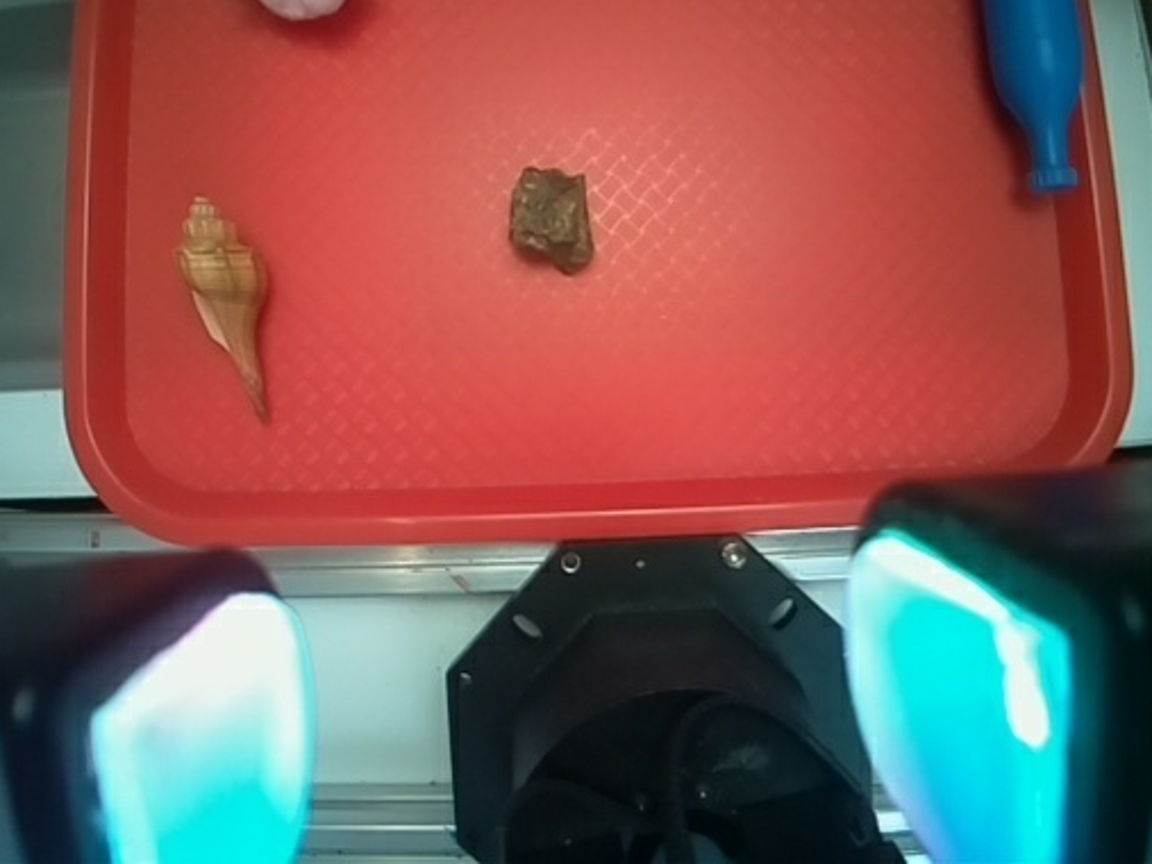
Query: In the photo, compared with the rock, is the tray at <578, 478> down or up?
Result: down
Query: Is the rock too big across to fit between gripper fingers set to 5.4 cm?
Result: no
